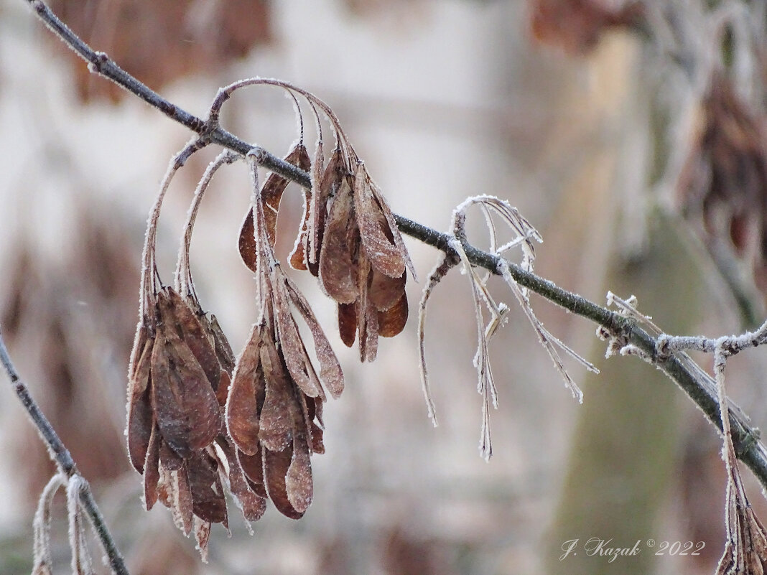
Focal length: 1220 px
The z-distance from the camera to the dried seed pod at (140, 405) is 0.307 m.
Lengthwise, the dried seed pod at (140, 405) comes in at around 0.036 m.
